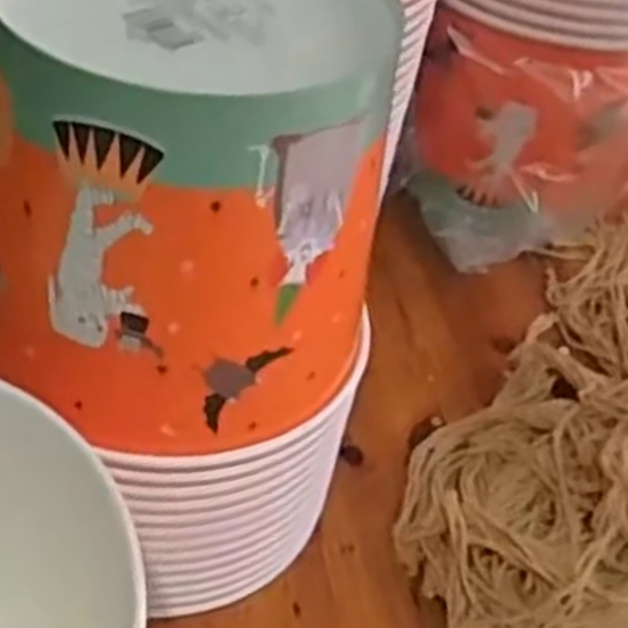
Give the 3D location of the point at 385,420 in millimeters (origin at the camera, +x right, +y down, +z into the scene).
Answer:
(33, 51, 509)

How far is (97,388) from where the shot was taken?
0.33 m

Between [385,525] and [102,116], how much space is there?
252 millimetres

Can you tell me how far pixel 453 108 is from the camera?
0.61 metres

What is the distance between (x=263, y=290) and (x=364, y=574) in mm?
177

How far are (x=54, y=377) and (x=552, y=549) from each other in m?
0.22

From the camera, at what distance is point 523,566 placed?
0.43m

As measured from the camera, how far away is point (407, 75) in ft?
1.66

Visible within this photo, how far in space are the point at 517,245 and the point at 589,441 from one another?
7.06 inches

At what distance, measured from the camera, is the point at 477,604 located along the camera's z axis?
0.43 metres

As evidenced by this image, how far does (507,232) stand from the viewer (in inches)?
24.49

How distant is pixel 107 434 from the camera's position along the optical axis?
0.34 metres

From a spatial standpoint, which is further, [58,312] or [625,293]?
[625,293]

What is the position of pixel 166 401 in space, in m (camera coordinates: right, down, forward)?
(-0.048, 0.029, 0.334)

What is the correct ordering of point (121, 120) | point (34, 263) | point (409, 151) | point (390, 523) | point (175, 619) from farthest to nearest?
point (409, 151), point (390, 523), point (175, 619), point (34, 263), point (121, 120)

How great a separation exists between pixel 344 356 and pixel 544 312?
0.813ft

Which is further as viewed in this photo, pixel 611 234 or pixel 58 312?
pixel 611 234

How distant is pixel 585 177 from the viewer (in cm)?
63.2

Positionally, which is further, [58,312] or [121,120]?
[58,312]

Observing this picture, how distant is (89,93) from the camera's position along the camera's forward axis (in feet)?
0.90

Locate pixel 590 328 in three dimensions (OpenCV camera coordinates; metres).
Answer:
(0.146, 0.007, 0.582)

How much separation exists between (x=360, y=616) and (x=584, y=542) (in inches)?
3.69

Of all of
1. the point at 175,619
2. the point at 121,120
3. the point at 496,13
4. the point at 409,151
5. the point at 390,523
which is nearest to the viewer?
the point at 121,120
